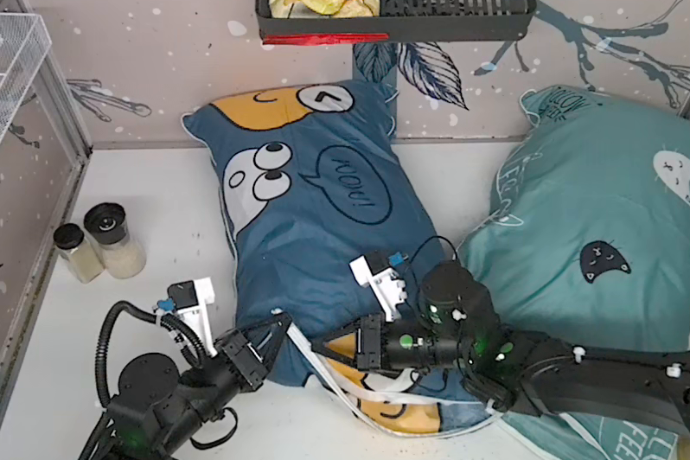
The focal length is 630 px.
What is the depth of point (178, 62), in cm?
114.4
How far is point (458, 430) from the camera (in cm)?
84.3
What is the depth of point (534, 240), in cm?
91.1
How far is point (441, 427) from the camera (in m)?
0.863
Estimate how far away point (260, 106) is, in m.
1.096
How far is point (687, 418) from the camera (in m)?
0.465
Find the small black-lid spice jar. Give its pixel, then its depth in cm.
(68, 238), 98.4 cm
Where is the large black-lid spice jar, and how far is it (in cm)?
(105, 221), 97.1 cm
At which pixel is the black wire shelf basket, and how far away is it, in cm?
(432, 0), 108.3 cm
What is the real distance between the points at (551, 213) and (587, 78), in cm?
39.1
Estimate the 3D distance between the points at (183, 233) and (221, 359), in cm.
44.8
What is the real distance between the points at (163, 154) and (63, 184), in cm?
20.7
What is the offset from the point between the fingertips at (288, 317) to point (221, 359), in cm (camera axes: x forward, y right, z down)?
-7.0, -6.7, 3.3
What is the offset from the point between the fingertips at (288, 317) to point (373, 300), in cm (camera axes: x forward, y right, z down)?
-2.4, 10.4, -2.5
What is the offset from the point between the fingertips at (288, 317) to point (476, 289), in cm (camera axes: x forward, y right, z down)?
-12.0, 20.6, -5.3
